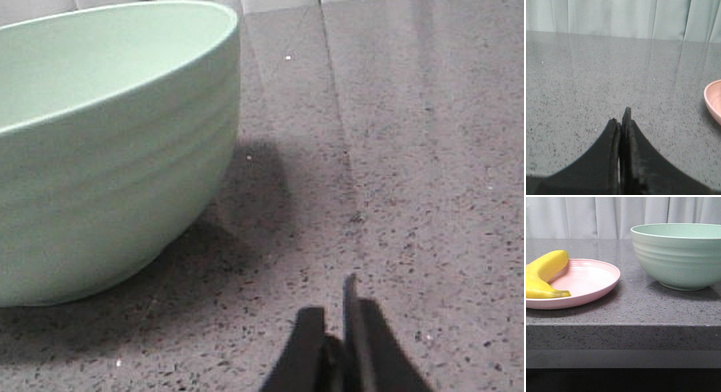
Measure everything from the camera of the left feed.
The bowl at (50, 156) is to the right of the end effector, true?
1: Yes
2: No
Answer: 2
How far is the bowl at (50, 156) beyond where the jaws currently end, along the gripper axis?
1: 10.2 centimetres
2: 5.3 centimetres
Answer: 1
